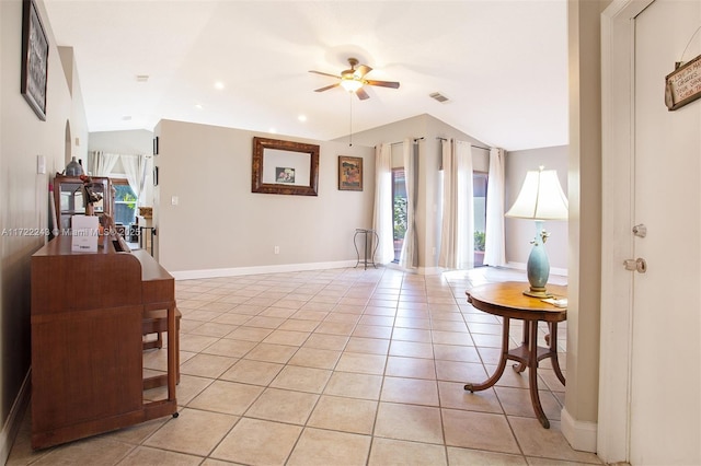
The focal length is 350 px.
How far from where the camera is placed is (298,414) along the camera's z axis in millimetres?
1705

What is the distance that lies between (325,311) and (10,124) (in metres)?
2.73

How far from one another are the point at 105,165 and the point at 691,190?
1008cm

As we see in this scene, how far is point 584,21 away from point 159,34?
170 inches

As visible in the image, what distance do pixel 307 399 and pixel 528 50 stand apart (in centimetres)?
417

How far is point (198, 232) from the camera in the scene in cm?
512

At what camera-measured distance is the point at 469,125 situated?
614 cm

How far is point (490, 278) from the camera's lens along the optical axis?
18.8 ft

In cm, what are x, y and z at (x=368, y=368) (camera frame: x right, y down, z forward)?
(12, 88, 225)

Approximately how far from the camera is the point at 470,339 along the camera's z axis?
2809 millimetres

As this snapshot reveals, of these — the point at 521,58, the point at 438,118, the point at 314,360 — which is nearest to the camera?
the point at 314,360

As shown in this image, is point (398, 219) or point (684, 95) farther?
point (398, 219)

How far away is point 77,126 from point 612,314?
6638 mm

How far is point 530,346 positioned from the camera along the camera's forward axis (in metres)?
1.81

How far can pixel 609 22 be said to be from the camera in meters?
1.39

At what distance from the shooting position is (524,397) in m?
1.90

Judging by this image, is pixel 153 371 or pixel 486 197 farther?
pixel 486 197

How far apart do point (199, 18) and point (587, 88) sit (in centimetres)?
397

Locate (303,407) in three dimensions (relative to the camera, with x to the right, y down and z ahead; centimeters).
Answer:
(-24, 89, 177)

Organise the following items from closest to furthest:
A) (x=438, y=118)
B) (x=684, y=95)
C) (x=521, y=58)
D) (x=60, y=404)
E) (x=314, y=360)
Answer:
(x=684, y=95) < (x=60, y=404) < (x=314, y=360) < (x=521, y=58) < (x=438, y=118)

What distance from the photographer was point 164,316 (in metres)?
1.79

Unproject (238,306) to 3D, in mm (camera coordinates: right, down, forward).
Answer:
(-1192, 785, 3664)

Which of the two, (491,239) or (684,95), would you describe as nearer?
(684,95)
